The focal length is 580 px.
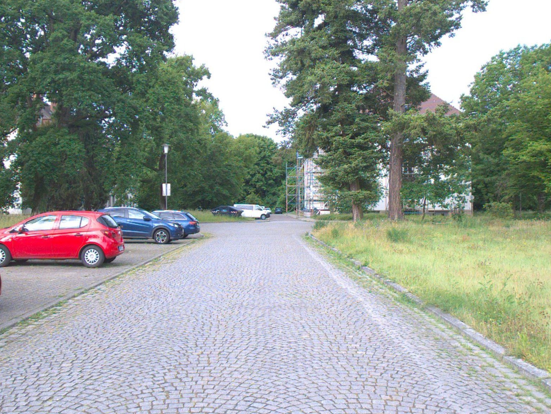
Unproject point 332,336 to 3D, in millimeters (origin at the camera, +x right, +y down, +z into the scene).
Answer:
(699, 1507, 7096)

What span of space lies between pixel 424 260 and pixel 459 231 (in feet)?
39.9

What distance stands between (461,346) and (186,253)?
15.8 m

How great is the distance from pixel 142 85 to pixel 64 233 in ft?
104

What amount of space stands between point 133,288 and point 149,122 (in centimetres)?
3510

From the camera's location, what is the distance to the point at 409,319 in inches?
329

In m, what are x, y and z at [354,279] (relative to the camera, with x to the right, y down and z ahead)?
(1.78, 1.55, 13.07)

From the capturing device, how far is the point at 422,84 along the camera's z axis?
3857 cm

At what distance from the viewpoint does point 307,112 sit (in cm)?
4650

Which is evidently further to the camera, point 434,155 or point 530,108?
point 530,108

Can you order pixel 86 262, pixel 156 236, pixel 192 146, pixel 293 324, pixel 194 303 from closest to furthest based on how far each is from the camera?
pixel 293 324 < pixel 194 303 < pixel 86 262 < pixel 156 236 < pixel 192 146

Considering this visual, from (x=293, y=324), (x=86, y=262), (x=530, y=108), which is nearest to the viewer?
(x=293, y=324)

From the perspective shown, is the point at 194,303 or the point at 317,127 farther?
the point at 317,127

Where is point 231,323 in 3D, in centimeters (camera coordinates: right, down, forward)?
(-58, 148, 772)

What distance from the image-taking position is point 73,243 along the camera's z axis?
1570cm

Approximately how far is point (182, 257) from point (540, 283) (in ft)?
40.3

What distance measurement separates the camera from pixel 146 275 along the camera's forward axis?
564 inches

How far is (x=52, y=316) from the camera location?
29.7 ft

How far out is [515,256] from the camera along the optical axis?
16.6 meters

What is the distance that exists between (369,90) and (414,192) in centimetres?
915

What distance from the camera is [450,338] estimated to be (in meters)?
7.15

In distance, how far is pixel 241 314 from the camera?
334 inches

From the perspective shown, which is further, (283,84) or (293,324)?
(283,84)
